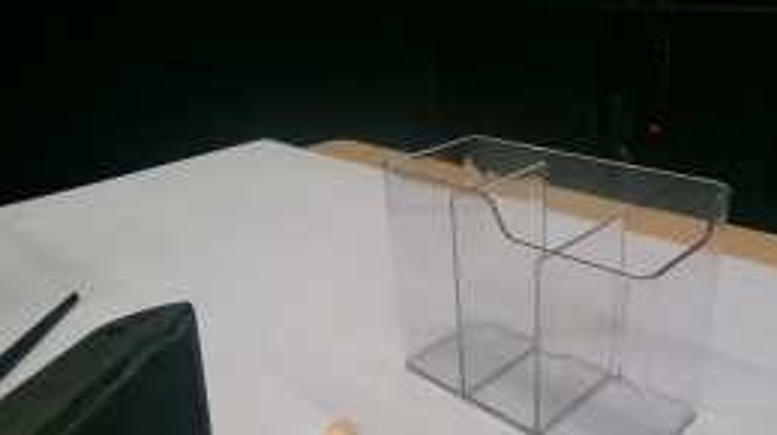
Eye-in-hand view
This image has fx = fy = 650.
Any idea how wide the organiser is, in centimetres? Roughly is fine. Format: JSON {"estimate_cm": 13}
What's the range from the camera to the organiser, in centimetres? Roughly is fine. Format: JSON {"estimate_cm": 23}
